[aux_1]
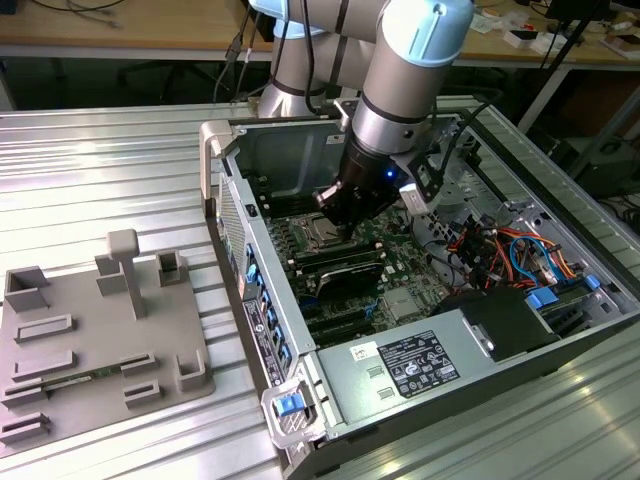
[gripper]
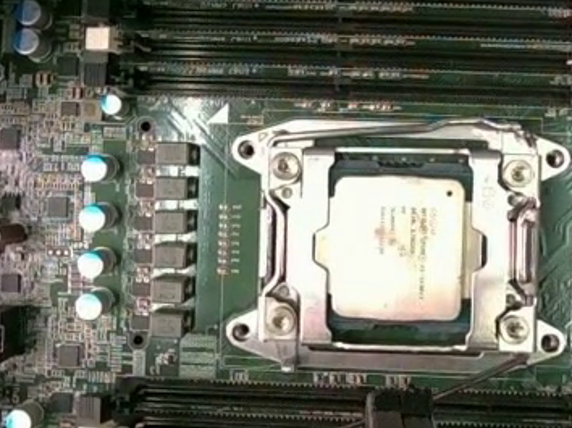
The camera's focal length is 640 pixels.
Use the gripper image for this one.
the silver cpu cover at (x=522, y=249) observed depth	185 millimetres
